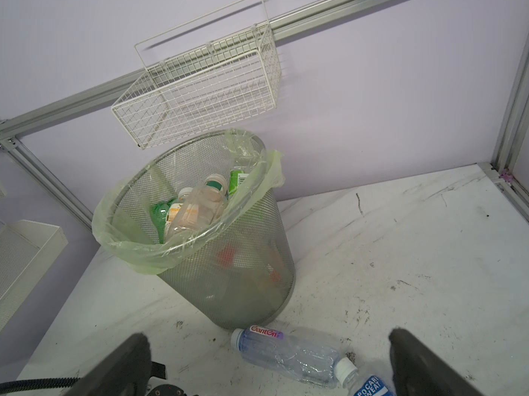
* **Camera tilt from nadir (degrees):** 51
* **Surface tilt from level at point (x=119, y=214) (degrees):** 75
